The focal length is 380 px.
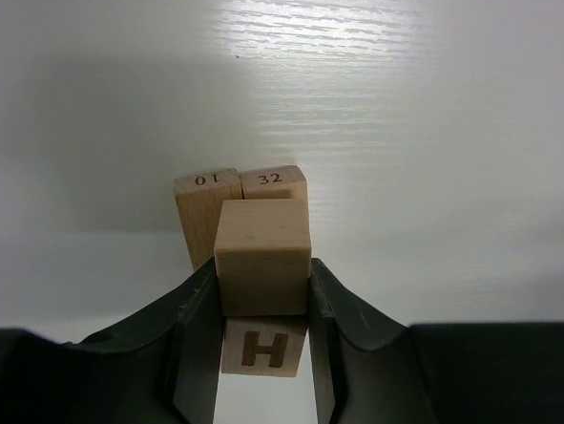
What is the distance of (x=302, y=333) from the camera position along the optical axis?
12.9 centimetres

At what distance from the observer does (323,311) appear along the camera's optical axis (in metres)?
0.089

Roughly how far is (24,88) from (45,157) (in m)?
0.023

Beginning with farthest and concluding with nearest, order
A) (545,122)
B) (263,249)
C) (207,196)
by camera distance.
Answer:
(545,122) > (207,196) > (263,249)

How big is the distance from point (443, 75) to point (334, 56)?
0.047 metres

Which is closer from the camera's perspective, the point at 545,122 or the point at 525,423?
the point at 525,423

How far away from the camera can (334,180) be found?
16.0 centimetres

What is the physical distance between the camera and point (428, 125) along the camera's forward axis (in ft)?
0.519

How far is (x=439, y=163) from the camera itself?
0.554ft

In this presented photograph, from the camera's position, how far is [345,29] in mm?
132

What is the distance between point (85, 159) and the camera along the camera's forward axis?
13.3 cm

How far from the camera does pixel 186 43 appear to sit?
0.123 metres

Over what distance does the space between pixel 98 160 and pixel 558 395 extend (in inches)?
5.55

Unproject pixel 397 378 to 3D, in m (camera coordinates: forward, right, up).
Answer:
(0.042, 0.013, -0.019)

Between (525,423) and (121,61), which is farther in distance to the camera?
(121,61)

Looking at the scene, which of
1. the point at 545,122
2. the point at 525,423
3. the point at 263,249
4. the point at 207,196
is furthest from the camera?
the point at 545,122

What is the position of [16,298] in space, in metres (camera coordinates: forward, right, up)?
(0.153, -0.110, -0.036)

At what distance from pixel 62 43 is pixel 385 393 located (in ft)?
0.425

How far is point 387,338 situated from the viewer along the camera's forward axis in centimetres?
7.0

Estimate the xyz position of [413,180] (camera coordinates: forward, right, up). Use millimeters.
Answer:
(170, 60, 15)

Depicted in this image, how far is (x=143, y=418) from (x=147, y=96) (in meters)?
0.101

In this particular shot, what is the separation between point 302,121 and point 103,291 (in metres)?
0.112

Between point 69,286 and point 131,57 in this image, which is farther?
point 69,286
